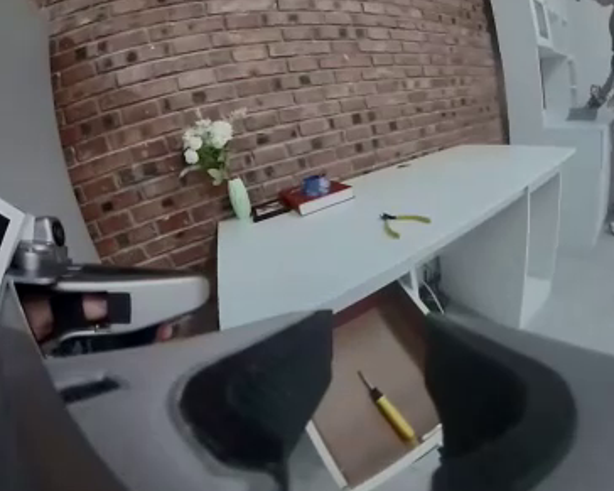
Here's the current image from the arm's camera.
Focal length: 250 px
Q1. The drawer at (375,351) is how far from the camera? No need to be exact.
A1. 21 inches from the camera.

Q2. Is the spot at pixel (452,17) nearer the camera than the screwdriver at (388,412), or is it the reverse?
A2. That would be the screwdriver at (388,412).

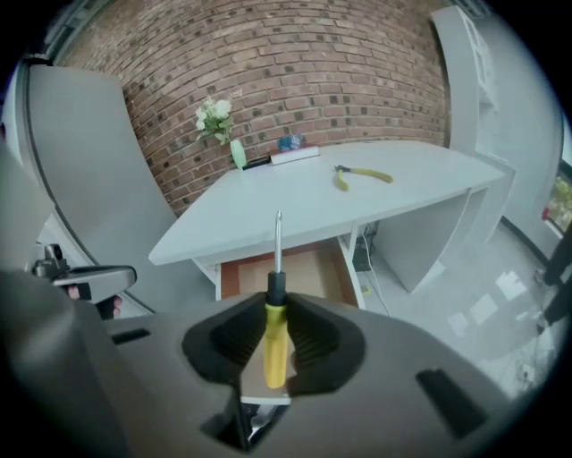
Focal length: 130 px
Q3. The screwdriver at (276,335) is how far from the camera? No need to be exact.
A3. 4 inches from the camera.

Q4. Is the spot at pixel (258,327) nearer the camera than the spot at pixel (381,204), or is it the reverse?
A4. That would be the spot at pixel (258,327).

